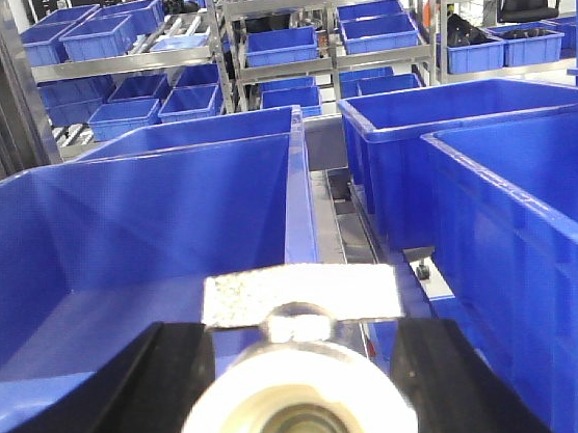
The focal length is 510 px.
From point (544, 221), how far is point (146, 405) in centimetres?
26.7

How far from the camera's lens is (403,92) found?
1.022 metres

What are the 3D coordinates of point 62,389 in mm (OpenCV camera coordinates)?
(-71, 55, 164)

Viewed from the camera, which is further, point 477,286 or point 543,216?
point 477,286

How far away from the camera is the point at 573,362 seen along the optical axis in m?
0.290

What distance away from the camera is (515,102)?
972mm

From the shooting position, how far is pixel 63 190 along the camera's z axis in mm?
620

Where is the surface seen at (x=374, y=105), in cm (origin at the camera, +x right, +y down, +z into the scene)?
(17.2, -22.4, 102.6)

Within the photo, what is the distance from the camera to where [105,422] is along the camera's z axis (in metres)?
0.076

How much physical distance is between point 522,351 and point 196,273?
0.408 metres

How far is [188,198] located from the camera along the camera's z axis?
633 millimetres

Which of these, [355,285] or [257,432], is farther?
[355,285]

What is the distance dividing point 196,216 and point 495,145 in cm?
37.4

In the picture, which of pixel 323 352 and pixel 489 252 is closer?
pixel 323 352

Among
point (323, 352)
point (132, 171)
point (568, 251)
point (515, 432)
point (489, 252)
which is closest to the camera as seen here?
point (515, 432)

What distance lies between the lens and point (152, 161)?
61.9 centimetres

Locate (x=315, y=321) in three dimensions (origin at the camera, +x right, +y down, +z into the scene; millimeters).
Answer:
(5, 22, 106)

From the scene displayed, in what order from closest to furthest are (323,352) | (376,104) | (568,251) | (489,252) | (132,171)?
(323,352)
(568,251)
(489,252)
(132,171)
(376,104)

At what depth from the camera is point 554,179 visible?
661 millimetres

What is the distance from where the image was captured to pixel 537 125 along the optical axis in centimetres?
58.6

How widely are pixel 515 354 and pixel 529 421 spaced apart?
350mm

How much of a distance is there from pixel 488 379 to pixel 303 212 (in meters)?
0.232

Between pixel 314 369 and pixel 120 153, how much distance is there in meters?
0.889
